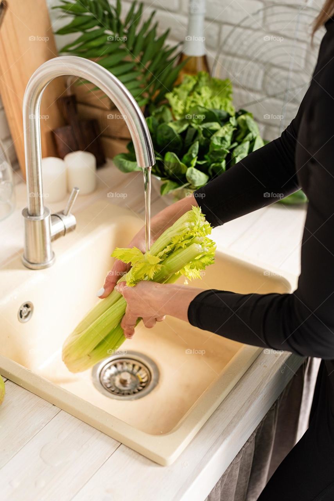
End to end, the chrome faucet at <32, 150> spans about 1 foot.
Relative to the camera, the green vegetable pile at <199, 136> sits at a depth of 5 feet.
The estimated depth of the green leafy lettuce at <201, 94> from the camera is 5 feet.
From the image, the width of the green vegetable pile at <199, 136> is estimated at 1 foot.
